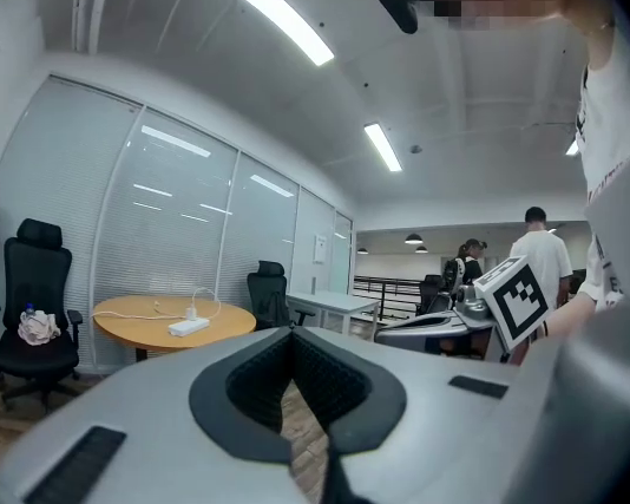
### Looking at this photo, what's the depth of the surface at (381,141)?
About 2.03 m.

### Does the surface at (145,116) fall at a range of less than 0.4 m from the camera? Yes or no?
No.

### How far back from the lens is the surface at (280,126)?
About 2.18 m.

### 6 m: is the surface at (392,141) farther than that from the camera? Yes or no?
No.

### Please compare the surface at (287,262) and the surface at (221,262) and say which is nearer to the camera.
The surface at (221,262).

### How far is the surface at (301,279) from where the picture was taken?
About 2.53 m.

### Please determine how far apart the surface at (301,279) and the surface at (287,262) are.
About 0.38 m.

